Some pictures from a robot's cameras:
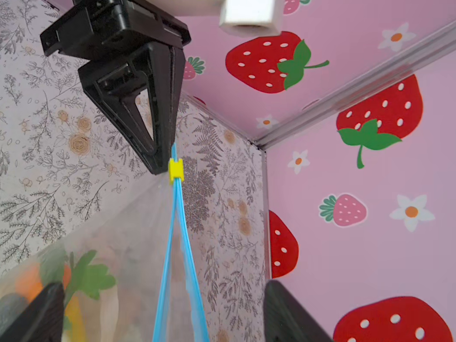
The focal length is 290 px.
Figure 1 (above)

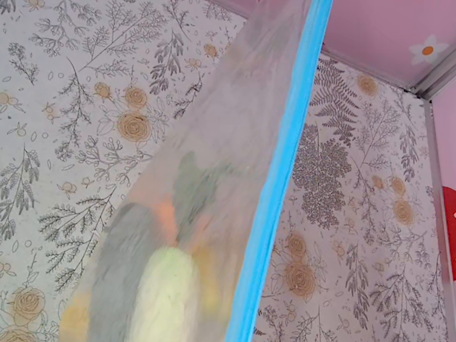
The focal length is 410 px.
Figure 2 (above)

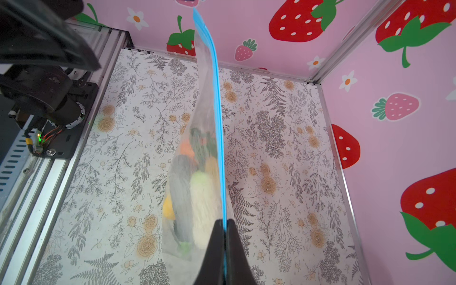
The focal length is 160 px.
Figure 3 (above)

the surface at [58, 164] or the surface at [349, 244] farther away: the surface at [349, 244]
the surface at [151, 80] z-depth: 487 mm
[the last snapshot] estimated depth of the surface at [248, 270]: 60 mm
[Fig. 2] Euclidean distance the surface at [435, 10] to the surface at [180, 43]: 423 mm
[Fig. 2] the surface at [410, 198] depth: 630 mm
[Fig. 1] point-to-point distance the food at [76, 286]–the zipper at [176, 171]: 325 mm
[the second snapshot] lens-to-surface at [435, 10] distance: 696 mm
